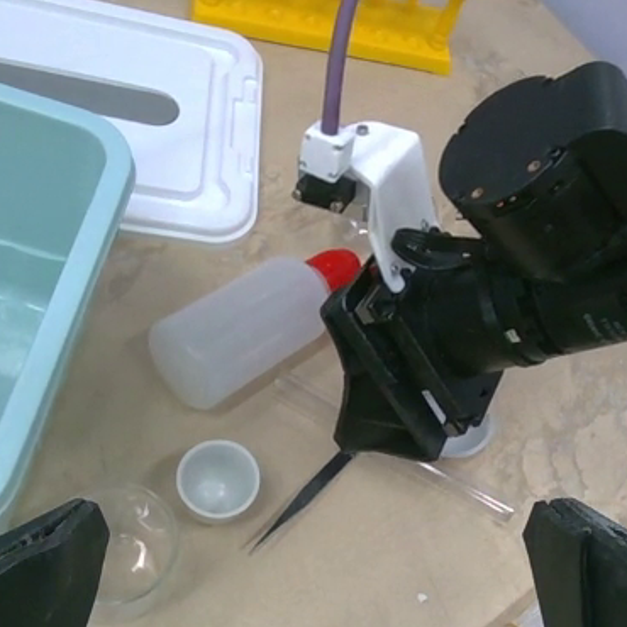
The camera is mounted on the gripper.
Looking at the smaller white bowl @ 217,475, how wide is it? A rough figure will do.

4 centimeters

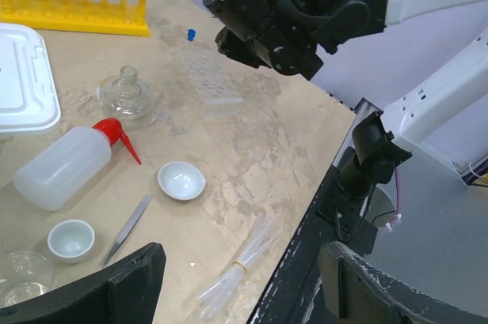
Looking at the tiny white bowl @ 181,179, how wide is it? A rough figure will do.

6 centimeters

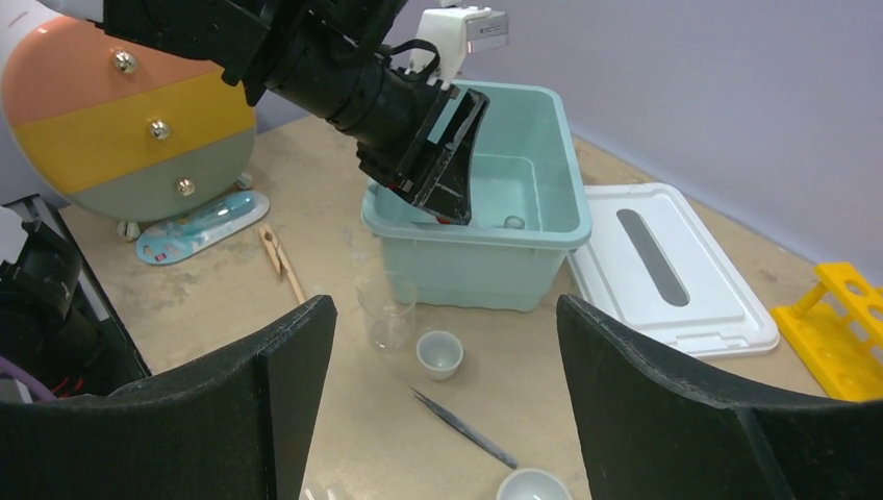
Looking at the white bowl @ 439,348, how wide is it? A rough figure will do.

5 centimeters

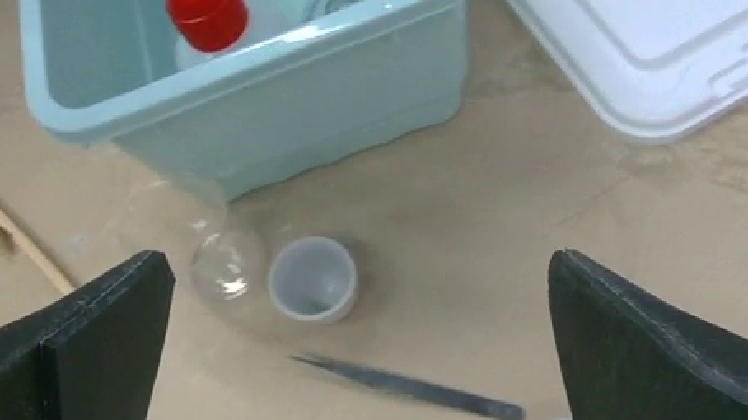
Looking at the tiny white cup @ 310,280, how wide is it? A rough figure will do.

5 centimeters

